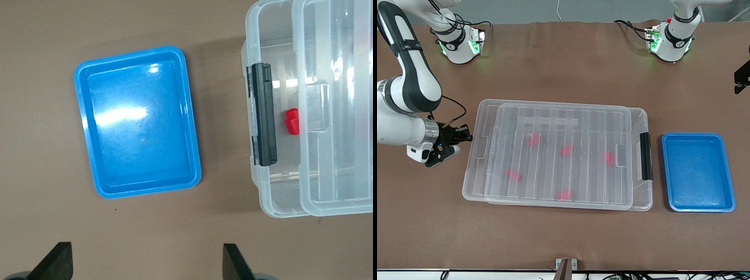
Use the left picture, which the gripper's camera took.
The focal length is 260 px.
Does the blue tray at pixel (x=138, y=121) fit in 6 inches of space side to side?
no
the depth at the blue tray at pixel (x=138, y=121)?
24.8 inches
